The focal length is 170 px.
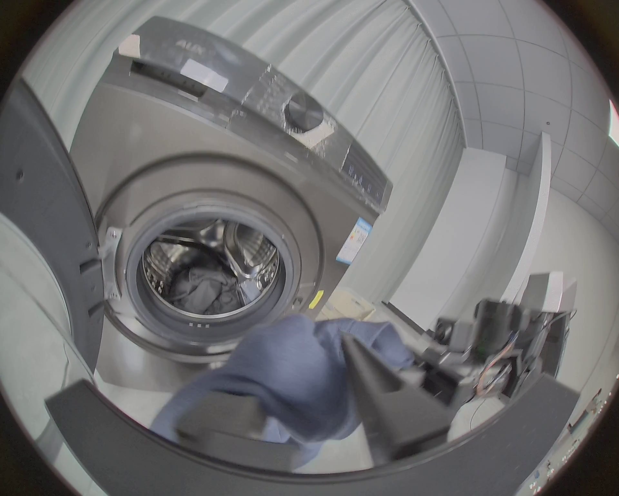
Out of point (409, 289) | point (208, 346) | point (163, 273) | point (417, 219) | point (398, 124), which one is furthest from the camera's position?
point (409, 289)

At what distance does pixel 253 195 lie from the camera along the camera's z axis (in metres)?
0.244

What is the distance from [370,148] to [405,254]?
145.4cm

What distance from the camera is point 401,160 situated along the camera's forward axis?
1.150 meters

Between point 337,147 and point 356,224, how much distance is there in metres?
0.173

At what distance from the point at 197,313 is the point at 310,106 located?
0.521 metres

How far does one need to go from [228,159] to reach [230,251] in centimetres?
41.2

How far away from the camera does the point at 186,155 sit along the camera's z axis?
0.548 ft

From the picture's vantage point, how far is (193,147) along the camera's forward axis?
165mm

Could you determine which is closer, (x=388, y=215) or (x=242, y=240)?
(x=242, y=240)

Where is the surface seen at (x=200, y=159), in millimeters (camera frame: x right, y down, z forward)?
(-143, -116, 181)

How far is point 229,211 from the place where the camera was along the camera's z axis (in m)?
0.228

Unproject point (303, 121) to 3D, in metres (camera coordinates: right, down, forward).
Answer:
(-0.009, -0.174, 0.198)

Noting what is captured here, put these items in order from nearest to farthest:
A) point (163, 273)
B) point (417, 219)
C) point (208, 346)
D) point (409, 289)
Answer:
point (208, 346) < point (163, 273) < point (417, 219) < point (409, 289)

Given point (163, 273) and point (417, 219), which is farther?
point (417, 219)

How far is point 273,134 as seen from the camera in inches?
7.94

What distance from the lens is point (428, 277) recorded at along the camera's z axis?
1995 millimetres

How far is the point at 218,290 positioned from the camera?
1.440ft

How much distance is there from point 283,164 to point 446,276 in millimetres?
2524

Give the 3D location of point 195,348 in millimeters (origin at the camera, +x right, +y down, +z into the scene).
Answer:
(-260, 232, 300)

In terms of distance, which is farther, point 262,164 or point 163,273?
point 163,273

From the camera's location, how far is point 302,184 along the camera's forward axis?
26.3 centimetres

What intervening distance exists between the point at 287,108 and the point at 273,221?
0.175m
